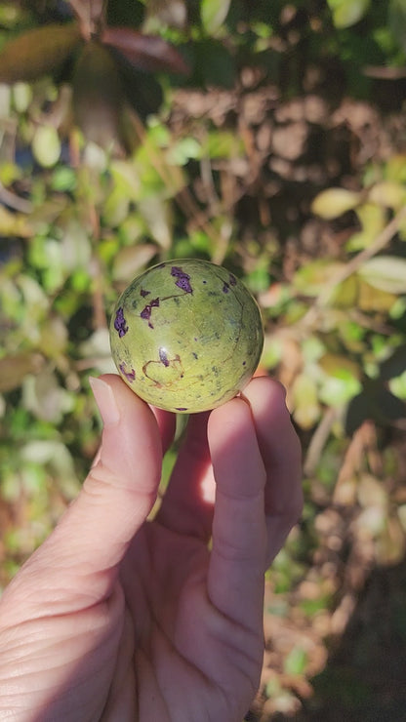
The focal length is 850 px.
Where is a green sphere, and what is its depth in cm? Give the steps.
Position in the image: (186, 335)
Endpoints: (157, 266), (216, 405)
Apparent size = √((216 - 157)² + (405 - 266)²) = 151 px
Real size ≈ 4.1 cm
Depth = focal length × real size / apparent size = 850 × 4.1 / 151 = 23.1 cm
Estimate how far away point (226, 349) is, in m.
0.231
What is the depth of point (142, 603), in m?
0.277
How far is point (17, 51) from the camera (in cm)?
22.6
